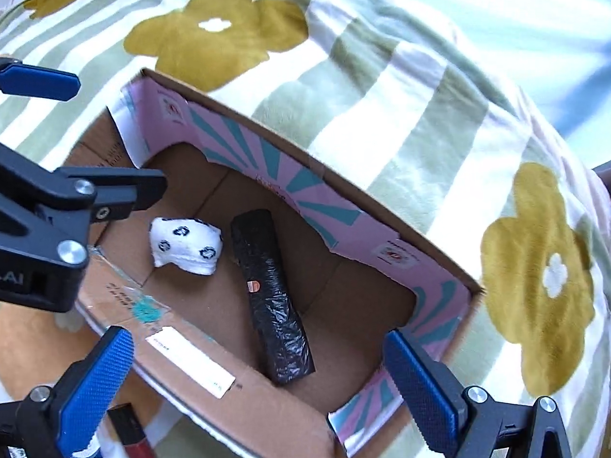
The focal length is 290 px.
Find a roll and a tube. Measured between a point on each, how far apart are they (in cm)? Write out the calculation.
Roll: at (273, 297), depth ≈ 24.8 cm
Tube: at (137, 440), depth ≈ 21.1 cm
Difference in the image plane ≈ 18.7 cm
Depth difference = 24.8 - 21.1 = 3.7 cm
Total distance = √(difference in the image plane² + depth difference²) = √(18.7² + 3.7²) = 19.1 cm
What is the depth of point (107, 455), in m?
0.21
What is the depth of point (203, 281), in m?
0.28
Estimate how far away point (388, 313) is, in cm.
25.7
